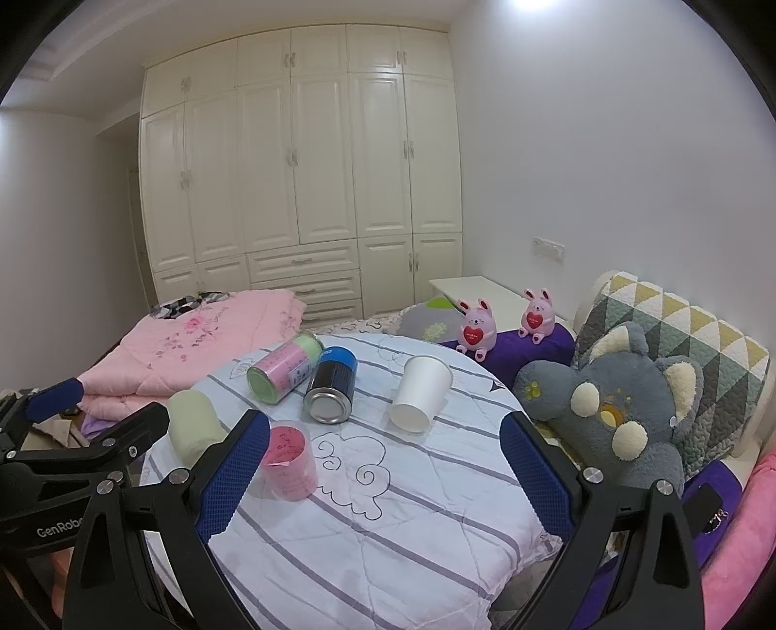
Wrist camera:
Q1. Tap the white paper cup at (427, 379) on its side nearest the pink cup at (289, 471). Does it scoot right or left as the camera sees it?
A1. right

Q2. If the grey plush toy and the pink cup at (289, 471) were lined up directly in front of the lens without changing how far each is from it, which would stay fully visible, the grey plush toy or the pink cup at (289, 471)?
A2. the pink cup

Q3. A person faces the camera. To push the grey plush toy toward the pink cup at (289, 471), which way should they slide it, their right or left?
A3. right

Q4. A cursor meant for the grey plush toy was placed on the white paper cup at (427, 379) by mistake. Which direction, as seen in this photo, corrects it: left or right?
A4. right

